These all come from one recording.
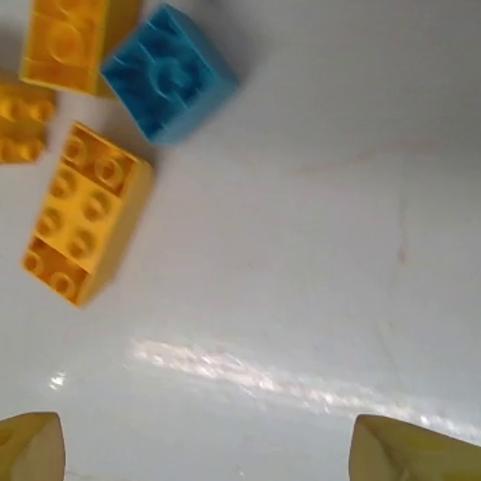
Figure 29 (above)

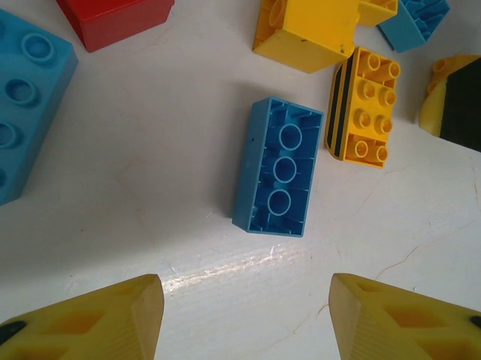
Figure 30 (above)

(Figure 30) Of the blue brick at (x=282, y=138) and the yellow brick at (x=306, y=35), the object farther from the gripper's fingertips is the yellow brick.
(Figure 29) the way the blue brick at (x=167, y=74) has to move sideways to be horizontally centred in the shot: right.
